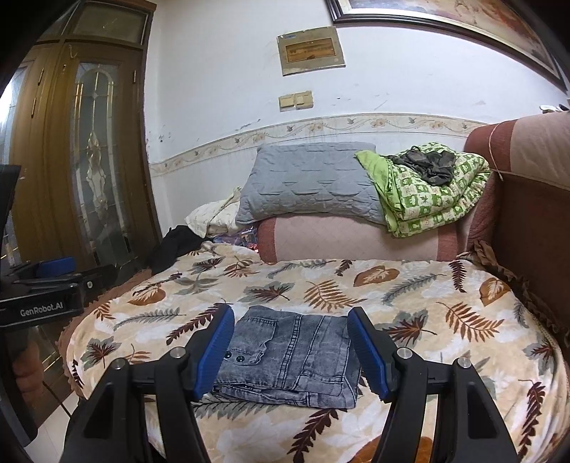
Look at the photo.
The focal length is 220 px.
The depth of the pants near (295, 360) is 322 mm.
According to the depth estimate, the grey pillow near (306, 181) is 783 mm from the camera.
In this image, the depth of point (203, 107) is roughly 1032 mm.
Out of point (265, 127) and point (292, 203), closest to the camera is point (292, 203).
